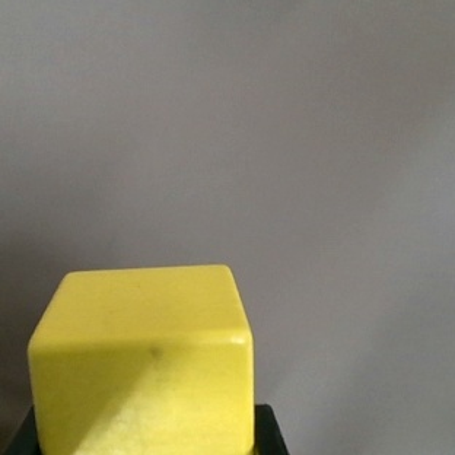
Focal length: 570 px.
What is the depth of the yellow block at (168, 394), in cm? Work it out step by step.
Real span: about 4.9 cm
Endpoints: (34, 401), (253, 390)
Apparent span = sqrt((253 - 34)^2 + (401 - 390)^2) = 219 px
Depth = focal length * real span / apparent span = 570 * 4.9 / 219 = 12.8 cm
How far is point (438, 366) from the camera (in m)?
0.542
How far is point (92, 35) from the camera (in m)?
0.353
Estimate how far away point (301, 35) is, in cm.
39.0
